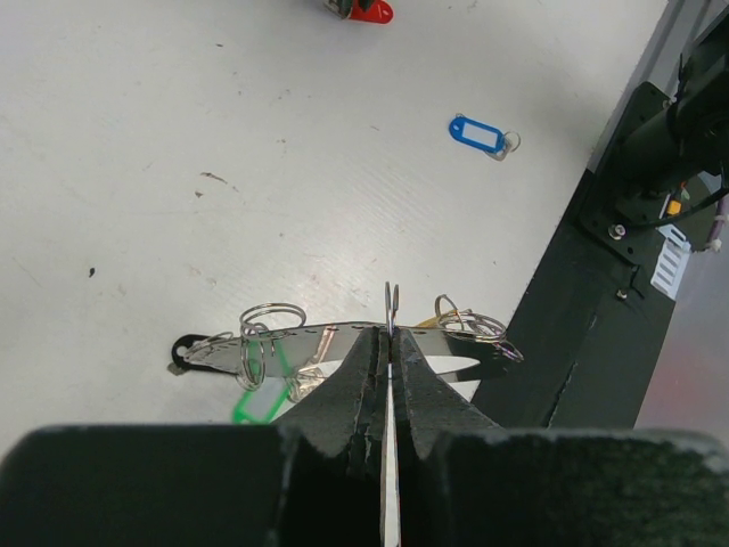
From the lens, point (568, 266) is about 39.8 centimeters away.
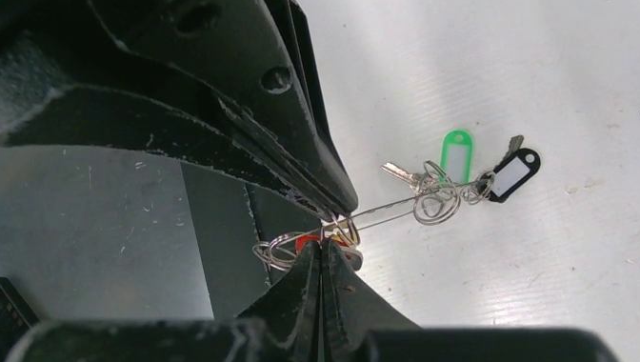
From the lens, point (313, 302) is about 9.1 centimeters away.
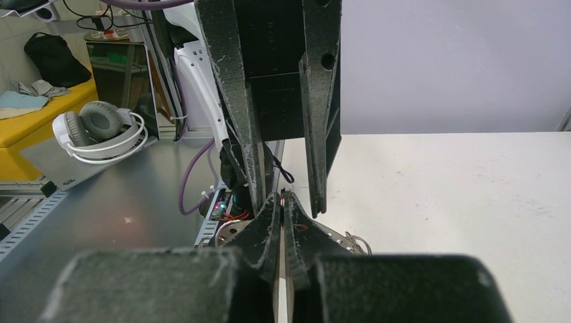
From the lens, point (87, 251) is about 50.5 centimeters away.
